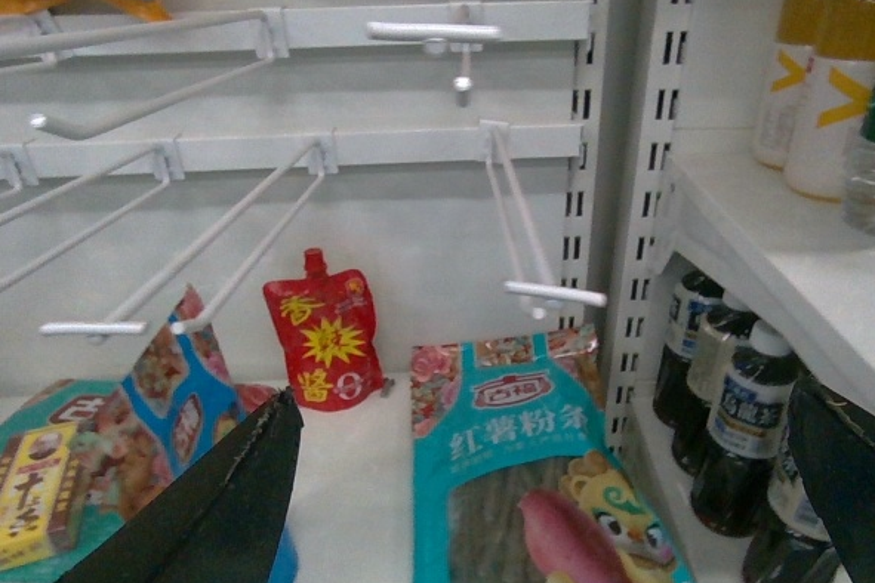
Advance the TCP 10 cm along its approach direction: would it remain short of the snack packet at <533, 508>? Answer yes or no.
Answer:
Yes
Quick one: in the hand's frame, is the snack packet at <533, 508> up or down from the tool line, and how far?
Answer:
Down by 29.8 cm
